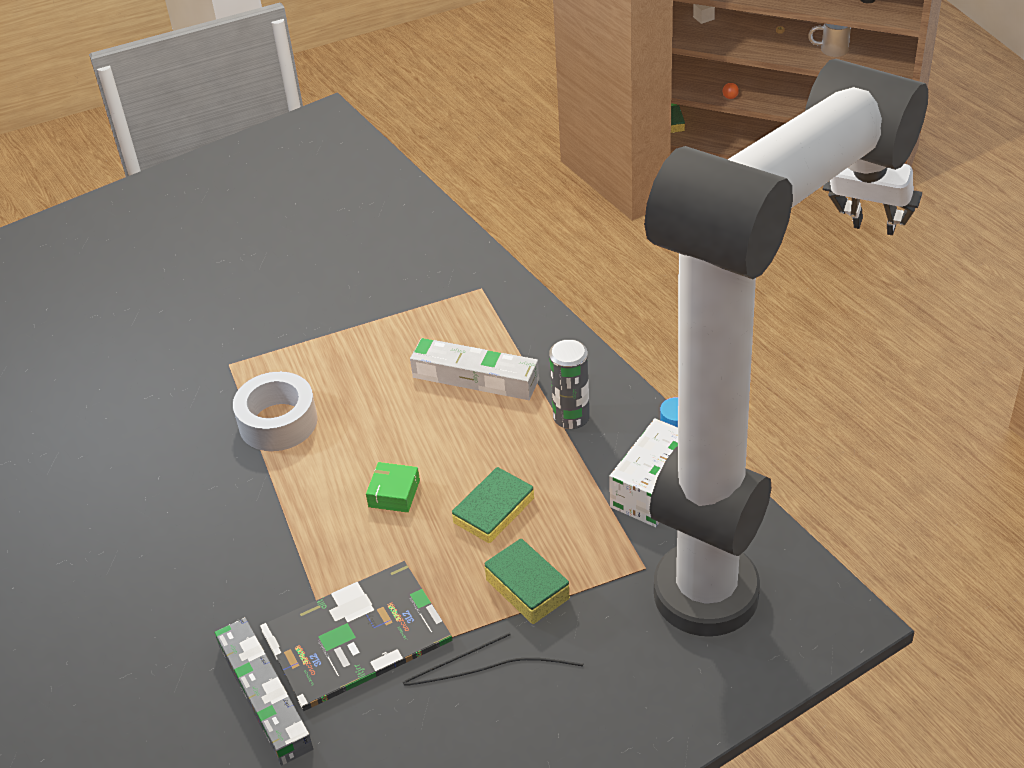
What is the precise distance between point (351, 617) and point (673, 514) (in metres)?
0.450

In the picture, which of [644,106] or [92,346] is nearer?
[92,346]

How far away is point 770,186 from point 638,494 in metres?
0.664

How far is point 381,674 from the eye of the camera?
73.64 inches

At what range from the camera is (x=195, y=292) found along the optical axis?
242.4 centimetres

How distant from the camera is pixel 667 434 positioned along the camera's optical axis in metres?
2.047

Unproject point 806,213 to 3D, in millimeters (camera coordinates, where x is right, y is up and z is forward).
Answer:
(775, 449, 3932)

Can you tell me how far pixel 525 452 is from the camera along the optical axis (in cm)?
212.5

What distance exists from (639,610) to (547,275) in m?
1.983

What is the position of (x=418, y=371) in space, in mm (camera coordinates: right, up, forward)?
(-140, 19, 2233)

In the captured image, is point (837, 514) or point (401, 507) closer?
point (401, 507)

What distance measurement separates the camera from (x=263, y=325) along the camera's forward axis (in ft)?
7.732

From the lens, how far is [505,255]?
8.015 feet

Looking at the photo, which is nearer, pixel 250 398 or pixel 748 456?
pixel 250 398

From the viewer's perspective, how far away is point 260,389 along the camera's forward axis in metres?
2.192

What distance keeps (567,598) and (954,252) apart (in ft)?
7.272

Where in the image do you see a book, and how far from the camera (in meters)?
(355, 635), 1.902 meters

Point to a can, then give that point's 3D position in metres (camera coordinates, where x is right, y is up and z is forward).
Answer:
(569,384), at (0.080, -0.001, 2.083)

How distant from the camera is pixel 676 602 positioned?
1.881 metres
